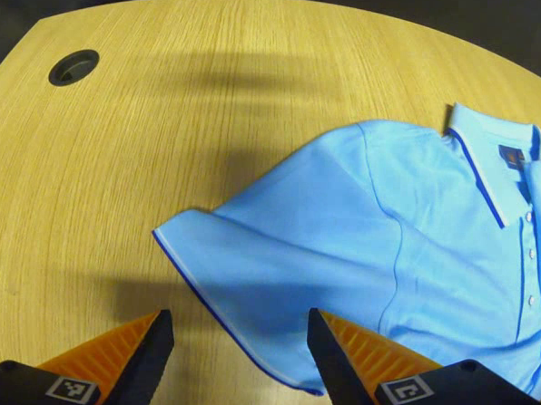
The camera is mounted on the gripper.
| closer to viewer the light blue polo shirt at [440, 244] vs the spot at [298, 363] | spot at [298, 363] |
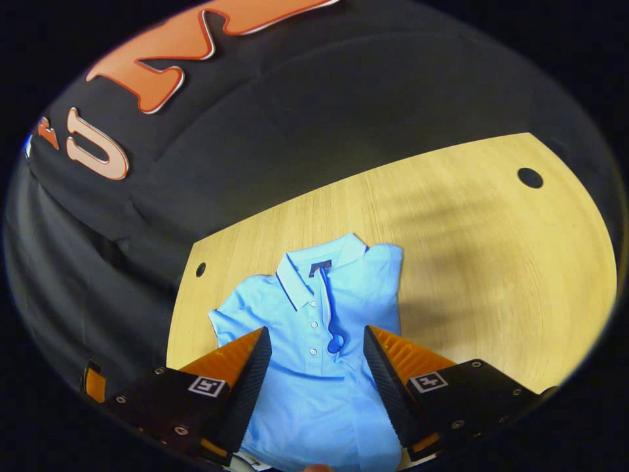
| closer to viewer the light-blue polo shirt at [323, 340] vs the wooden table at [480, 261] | wooden table |
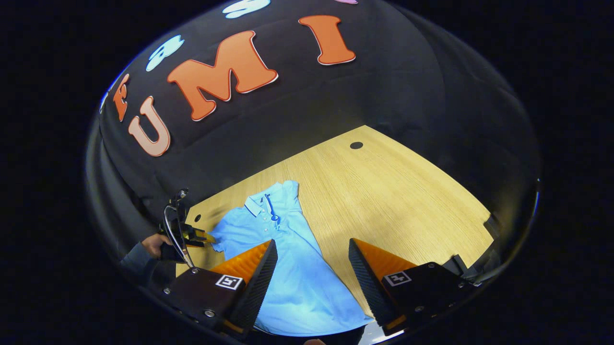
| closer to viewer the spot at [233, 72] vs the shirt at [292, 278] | shirt at [292, 278] |
